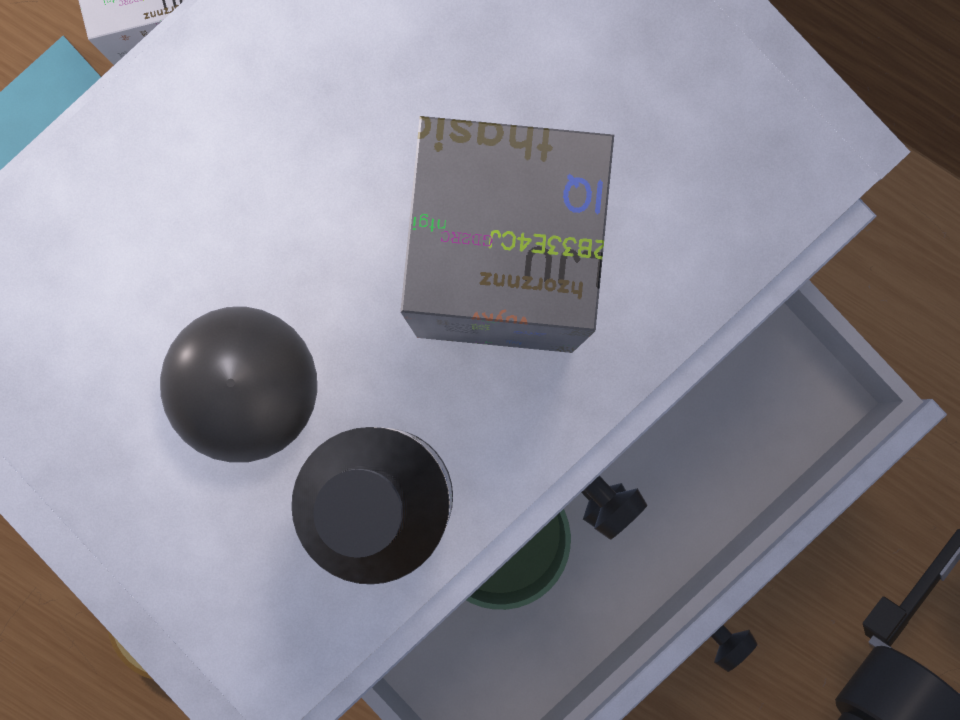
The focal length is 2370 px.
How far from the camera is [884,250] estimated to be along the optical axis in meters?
1.698

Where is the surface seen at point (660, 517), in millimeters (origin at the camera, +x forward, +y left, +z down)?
(1418, -108, 94)

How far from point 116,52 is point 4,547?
14.55 inches

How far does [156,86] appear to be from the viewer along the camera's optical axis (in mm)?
1047

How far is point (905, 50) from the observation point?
2.567 meters

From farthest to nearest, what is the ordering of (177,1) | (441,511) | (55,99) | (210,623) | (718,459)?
(55,99), (177,1), (718,459), (210,623), (441,511)

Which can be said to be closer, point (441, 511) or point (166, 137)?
point (441, 511)

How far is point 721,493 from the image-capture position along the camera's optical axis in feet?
4.653

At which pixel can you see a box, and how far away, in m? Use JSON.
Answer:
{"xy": [506, 234], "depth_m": 0.828}

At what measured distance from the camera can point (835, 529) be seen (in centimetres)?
169.2

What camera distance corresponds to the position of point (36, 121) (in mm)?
1700

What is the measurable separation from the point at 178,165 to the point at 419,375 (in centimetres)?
14.1

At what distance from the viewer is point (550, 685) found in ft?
4.642

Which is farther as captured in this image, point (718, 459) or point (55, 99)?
point (55, 99)

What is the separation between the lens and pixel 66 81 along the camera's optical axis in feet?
5.579

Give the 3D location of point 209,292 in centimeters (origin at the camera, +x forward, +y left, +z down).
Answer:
(104.4, 11.9, -3.0)

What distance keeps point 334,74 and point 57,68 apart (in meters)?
0.701

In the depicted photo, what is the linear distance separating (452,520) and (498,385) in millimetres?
63
